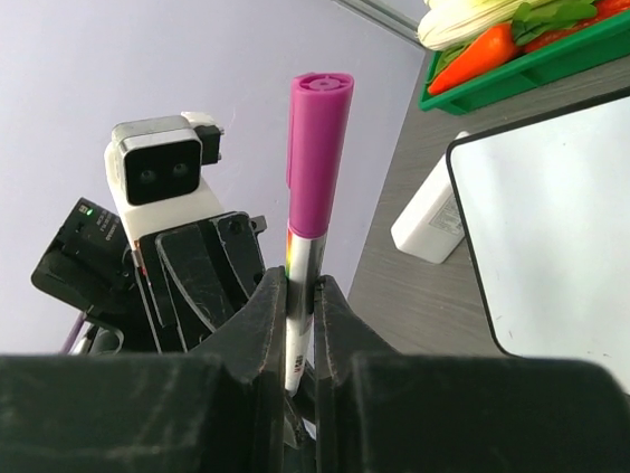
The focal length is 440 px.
The straight-line distance between the whiteboard at pixel (576, 220) and the point at (258, 294) is 27 cm.
The estimated depth of the whiteboard at pixel (576, 220) from the camera is 30 cm.
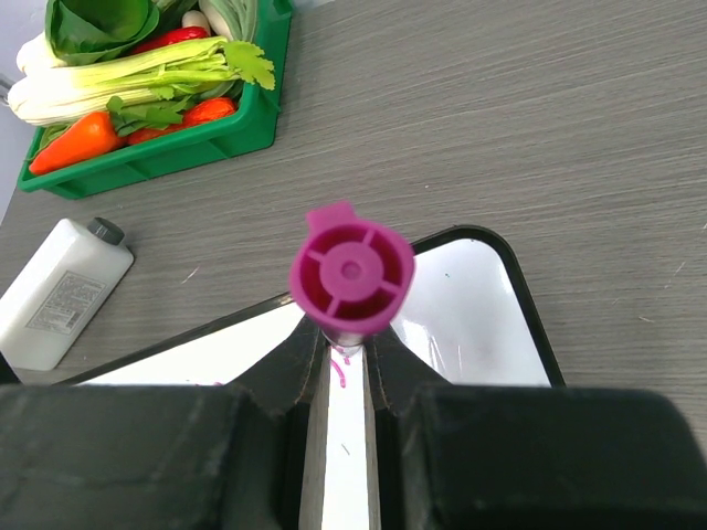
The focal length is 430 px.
The straight-line distance between the pink marker at pixel (352, 273) and the small white bottle at pixel (60, 293) is 49 cm.
The estimated depth of the point at (263, 213) from the camera is 43 cm.
